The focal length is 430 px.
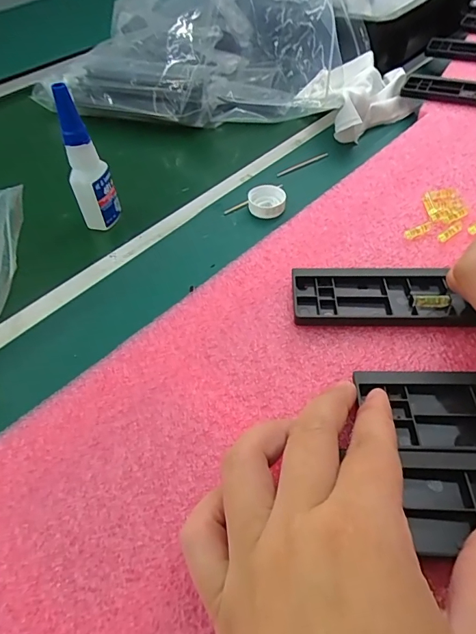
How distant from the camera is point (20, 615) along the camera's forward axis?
0.16m

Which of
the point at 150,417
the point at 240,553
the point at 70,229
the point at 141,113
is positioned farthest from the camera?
the point at 141,113

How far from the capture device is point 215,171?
1.779 ft

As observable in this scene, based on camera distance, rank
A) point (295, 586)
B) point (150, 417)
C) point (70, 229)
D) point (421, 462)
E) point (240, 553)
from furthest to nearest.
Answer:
point (70, 229)
point (150, 417)
point (421, 462)
point (240, 553)
point (295, 586)

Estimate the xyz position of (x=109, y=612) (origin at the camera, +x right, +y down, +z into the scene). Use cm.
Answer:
(-4.9, 11.3, 16.4)

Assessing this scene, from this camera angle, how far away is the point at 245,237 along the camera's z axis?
0.34 metres

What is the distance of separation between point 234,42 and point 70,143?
31.9 cm

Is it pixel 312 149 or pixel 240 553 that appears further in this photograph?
pixel 312 149

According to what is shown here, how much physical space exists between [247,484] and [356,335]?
12.0 centimetres

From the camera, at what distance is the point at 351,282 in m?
0.27

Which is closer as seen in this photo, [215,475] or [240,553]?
[240,553]

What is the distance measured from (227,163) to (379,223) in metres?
0.28

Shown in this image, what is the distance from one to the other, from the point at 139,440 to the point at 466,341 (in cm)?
18.3

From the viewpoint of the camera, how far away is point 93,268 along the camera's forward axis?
1.077ft

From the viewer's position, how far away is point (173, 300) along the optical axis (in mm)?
301

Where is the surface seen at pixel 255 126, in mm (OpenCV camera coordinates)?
(20, -213, 481)

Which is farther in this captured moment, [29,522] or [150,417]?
[150,417]

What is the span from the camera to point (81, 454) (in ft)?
0.68

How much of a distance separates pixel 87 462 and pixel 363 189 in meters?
0.28

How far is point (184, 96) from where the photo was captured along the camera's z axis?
0.46 meters

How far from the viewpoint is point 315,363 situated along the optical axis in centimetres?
23.5

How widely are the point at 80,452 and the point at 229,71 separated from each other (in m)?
0.47

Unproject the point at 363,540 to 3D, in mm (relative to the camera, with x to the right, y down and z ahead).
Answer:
(36, 64, 123)
